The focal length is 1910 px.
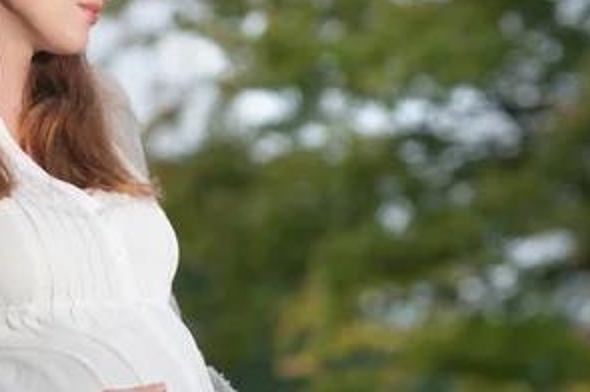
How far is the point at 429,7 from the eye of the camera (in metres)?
8.81

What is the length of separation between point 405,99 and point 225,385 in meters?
6.63

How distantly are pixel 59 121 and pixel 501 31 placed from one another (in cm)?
694

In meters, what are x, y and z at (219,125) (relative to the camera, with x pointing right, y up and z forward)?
(-0.41, 0.38, 10.22)

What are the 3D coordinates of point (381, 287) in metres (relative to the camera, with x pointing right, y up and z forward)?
(0.43, -0.45, 9.47)

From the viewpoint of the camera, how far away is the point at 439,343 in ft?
30.5

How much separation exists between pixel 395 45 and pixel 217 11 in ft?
5.46

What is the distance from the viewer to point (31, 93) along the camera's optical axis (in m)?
2.31

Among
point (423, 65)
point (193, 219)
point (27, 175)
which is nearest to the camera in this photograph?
point (27, 175)

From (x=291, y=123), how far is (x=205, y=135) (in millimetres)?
755

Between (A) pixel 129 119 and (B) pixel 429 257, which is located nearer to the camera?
(A) pixel 129 119

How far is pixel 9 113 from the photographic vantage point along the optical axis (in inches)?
88.6

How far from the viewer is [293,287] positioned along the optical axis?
10.1 m

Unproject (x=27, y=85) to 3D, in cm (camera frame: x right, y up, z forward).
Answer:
(-32, 13, 230)

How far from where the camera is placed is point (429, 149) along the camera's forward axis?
388 inches

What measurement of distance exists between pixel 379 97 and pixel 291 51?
472 millimetres

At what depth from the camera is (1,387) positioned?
6.78ft

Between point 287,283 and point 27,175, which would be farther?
point 287,283

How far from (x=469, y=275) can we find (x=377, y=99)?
1.27m

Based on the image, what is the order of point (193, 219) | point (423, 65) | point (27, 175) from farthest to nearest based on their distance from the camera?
point (193, 219)
point (423, 65)
point (27, 175)

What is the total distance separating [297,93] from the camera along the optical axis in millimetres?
9195

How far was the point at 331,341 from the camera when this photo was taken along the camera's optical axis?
9507mm

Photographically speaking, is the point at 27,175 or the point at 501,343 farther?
the point at 501,343
